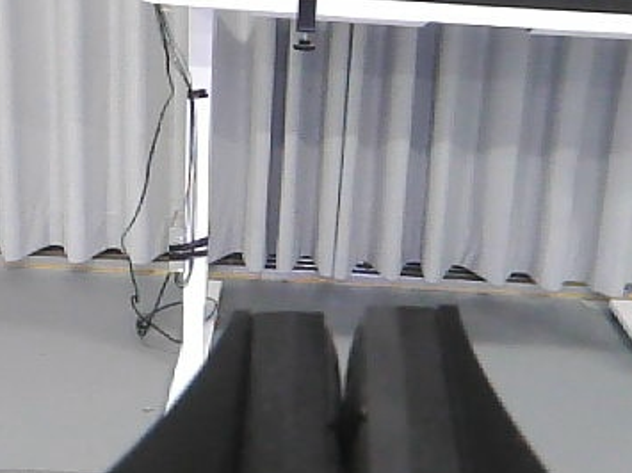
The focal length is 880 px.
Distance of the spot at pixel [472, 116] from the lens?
217 cm.
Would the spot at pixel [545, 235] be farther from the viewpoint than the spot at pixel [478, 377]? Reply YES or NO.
YES.
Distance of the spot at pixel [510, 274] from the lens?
234 cm.
